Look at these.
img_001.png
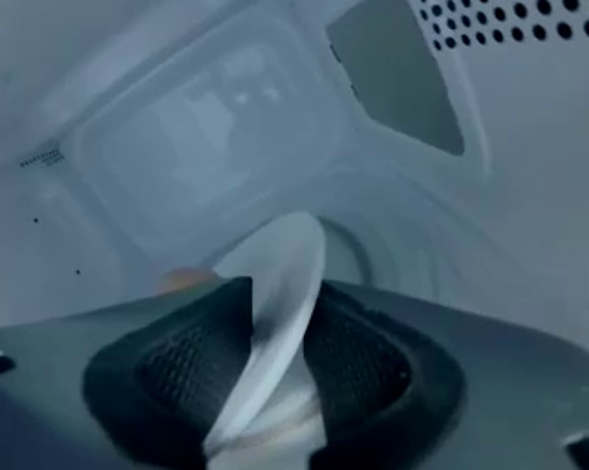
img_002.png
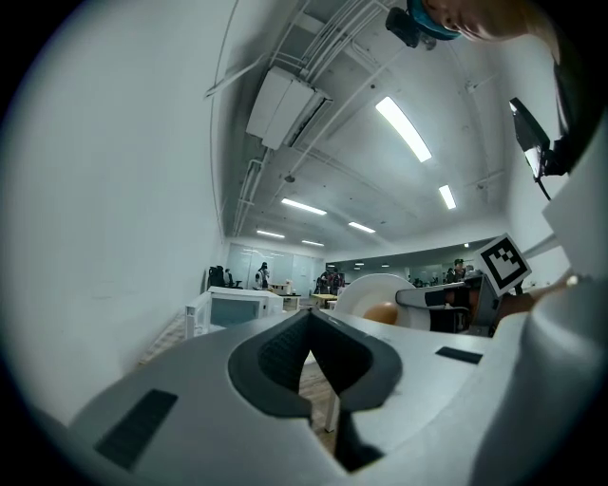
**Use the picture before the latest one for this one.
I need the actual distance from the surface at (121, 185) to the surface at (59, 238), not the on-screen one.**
9.3 cm

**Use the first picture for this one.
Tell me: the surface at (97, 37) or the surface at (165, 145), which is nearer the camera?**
The surface at (97, 37)

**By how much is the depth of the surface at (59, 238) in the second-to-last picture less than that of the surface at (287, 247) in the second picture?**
590.1 cm

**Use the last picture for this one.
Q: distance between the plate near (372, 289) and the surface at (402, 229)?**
660.7 cm

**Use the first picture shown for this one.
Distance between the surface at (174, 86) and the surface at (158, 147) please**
7.1 cm

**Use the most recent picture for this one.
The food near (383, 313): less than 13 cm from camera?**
No

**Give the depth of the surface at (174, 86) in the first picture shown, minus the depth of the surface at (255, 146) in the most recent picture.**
-218.5 cm

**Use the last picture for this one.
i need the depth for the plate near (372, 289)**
21.5 cm

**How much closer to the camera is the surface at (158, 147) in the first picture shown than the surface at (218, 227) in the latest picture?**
270.9 cm

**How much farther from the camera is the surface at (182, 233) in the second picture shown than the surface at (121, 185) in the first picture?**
65.5 cm

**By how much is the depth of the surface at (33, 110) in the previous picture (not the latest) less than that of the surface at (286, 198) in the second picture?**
296.3 cm

